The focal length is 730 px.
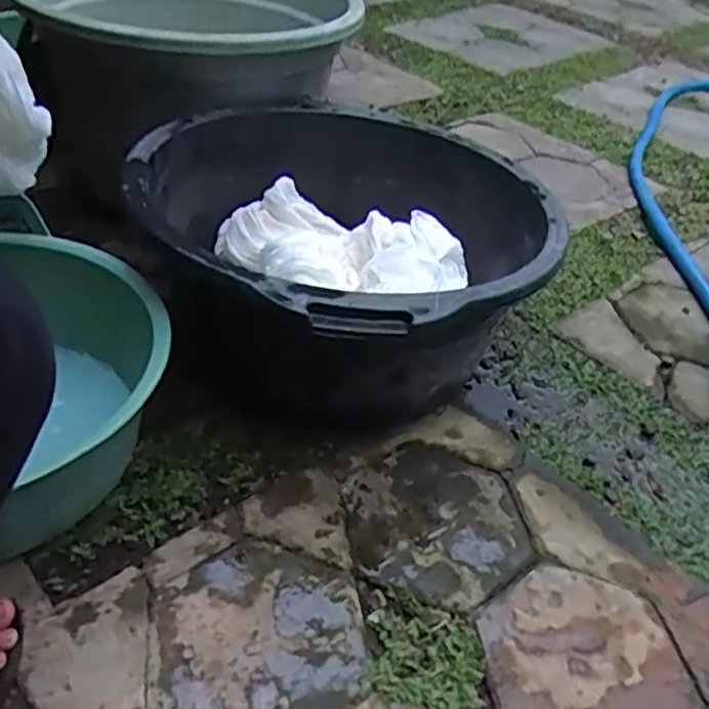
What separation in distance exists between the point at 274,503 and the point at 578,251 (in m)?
0.704

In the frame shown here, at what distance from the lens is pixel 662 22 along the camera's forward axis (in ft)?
7.120

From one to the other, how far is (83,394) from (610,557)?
60.1 cm

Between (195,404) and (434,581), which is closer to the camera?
(434,581)

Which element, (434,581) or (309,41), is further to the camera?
(309,41)

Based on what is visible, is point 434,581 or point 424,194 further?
point 424,194

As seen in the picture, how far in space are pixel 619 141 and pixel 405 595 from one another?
1.180 meters

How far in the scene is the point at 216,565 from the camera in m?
0.708

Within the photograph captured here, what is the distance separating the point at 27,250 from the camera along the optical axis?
78.8 cm

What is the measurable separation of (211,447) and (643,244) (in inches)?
32.62

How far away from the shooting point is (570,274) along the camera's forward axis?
1.156m

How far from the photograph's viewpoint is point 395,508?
0.784 metres

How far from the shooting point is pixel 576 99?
66.45 inches

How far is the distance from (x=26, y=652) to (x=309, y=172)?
28.07 inches

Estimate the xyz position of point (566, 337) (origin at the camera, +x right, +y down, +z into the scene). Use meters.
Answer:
(0.299, -0.024, 1.037)

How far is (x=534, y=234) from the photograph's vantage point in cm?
93.2

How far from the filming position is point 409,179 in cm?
110.1

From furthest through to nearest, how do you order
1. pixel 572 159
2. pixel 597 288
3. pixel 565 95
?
pixel 565 95, pixel 572 159, pixel 597 288

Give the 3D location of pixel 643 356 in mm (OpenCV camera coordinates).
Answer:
(401, 2, 1015)

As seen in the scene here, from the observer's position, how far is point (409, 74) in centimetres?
170.9

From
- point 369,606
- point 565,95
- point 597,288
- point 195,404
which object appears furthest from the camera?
point 565,95

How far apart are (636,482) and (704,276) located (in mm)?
462

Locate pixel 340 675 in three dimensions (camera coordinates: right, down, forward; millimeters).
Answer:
(-12, 281, 642)
